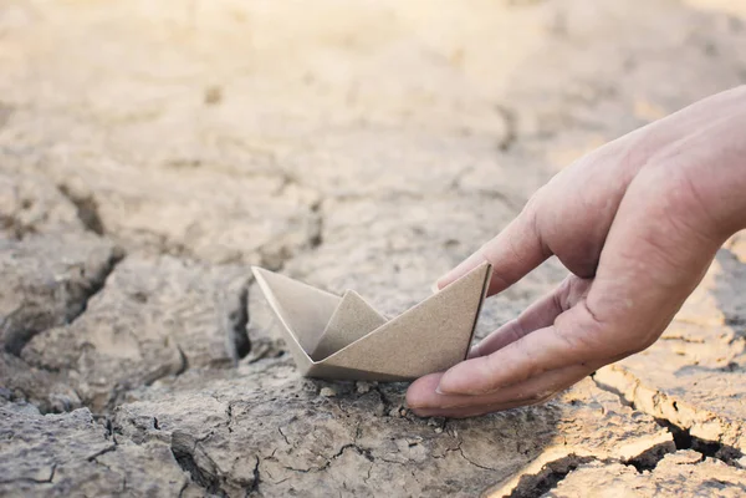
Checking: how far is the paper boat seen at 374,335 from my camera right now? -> 37.4 centimeters
